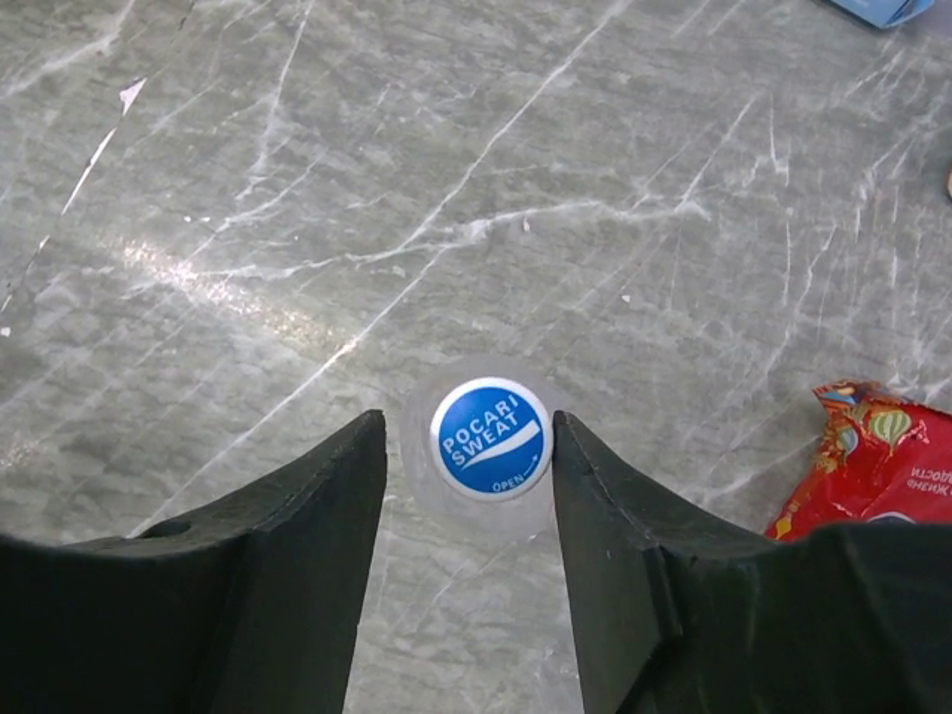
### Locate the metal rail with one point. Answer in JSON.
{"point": null}

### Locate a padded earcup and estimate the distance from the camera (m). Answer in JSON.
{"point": null, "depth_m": null}

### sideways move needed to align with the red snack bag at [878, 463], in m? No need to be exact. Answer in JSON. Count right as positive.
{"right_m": 0.21}

